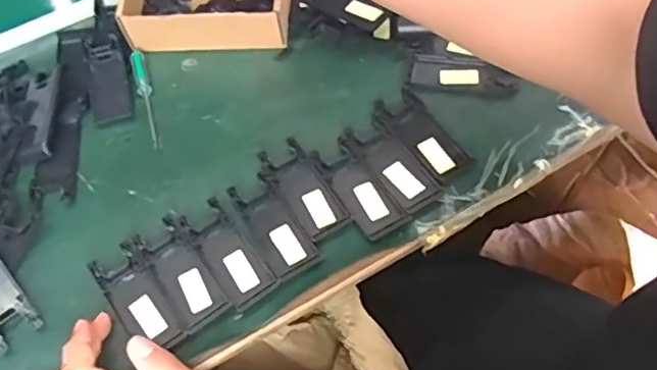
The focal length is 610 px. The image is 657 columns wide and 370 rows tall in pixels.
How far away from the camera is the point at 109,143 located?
57.6 centimetres

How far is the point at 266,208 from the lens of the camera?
0.517 metres

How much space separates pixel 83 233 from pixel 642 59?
44.1cm

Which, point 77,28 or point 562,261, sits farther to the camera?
point 562,261

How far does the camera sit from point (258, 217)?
0.514 metres

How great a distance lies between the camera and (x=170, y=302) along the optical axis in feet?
1.576

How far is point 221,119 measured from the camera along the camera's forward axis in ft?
1.891

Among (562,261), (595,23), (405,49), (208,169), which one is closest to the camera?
(595,23)

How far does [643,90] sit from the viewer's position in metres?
0.367

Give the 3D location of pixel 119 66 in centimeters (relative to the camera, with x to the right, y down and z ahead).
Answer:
(-20.7, -11.8, 60.7)

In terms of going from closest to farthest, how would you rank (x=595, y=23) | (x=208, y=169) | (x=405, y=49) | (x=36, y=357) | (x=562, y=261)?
1. (x=595, y=23)
2. (x=36, y=357)
3. (x=208, y=169)
4. (x=405, y=49)
5. (x=562, y=261)

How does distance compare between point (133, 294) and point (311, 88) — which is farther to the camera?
point (311, 88)

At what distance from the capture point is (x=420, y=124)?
0.544m

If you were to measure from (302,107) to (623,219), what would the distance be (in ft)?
1.589

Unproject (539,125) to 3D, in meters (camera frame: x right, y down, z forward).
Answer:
(0.195, -0.055, 0.566)

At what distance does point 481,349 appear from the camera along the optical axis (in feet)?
2.017

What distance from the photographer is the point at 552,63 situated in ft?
1.421

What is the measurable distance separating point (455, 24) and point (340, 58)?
0.165 metres

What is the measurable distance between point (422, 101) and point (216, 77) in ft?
0.678

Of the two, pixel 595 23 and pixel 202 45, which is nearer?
pixel 595 23

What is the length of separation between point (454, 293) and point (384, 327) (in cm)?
8.2

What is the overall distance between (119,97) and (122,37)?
2.65 inches

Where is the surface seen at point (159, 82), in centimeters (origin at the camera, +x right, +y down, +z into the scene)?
(-16.8, -10.2, 60.7)
